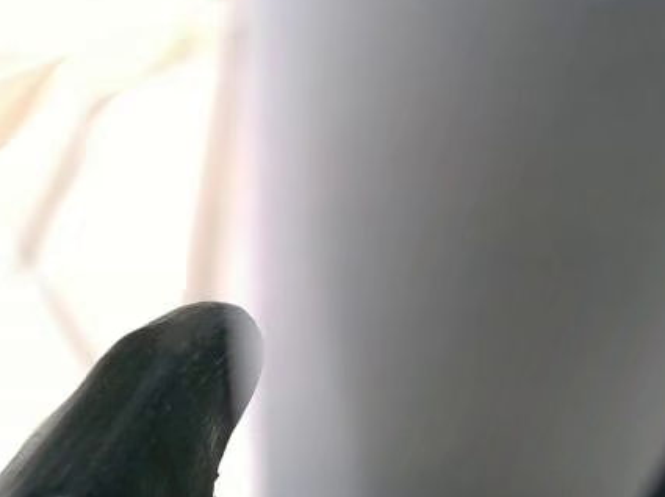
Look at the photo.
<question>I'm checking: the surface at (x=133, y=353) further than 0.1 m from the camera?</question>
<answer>nope</answer>
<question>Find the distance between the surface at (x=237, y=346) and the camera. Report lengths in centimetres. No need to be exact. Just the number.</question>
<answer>9</answer>
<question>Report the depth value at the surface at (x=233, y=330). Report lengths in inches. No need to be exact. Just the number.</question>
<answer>4</answer>
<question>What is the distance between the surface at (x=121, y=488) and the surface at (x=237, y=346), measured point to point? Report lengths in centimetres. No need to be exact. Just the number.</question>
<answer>3</answer>
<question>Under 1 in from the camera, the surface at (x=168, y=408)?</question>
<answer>nope</answer>
